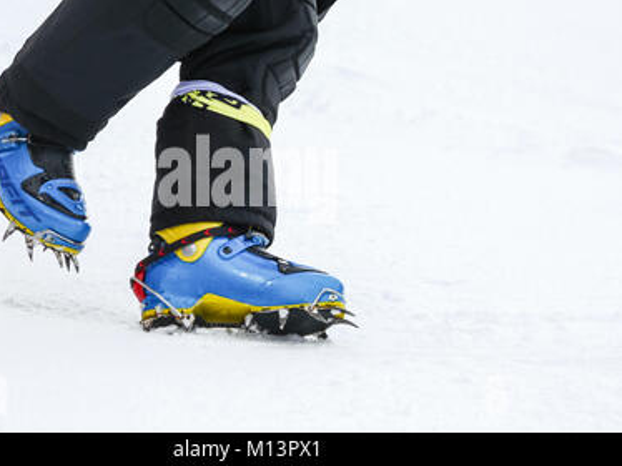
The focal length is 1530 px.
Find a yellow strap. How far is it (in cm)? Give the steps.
Location: (228, 109)
Edge pixels: (187, 94), (270, 125)
Span in pixels = √((270 - 187)² + (125 - 94)²) = 89 px
Real span ≈ 12.6 cm
Distance from the camera = focal length × real span / span in pixels = 1530 × 12.6 / 89 = 216.6 cm
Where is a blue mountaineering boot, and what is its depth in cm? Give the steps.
Location: (233, 285)
Edge pixels: (137, 267), (345, 305)
Span in pixels = √((345 - 137)² + (305 - 267)²) = 211 px
Real span ≈ 29.7 cm
Distance from the camera = focal length × real span / span in pixels = 1530 × 29.7 / 211 = 215.4 cm
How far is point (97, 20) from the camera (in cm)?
208.2
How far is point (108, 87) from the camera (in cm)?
211.2
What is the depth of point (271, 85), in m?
2.240
